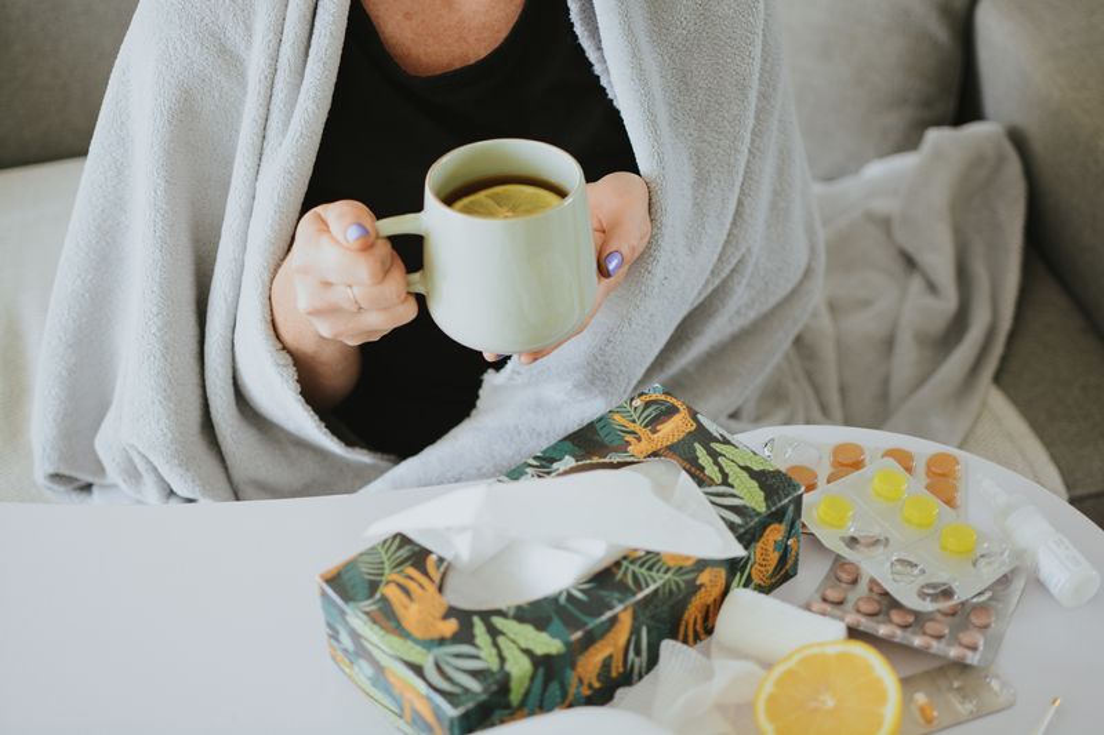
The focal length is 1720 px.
Grasp planning: width of the tissue box? Roughly is fine.
11 centimetres.

The white ceramic mug — how wide is it in reality? Roughly is fine.
9 centimetres.

Estimate the actual length of the tissue box. Roughly is fine.
22 centimetres.

Along the viewing direction, how far away is the tissue box? Roughly is fine.
77 centimetres.

How far from the blister pack of pills at (912, 625) is the white ceramic mug at (505, 254)? Roughly is fine.
26 centimetres.

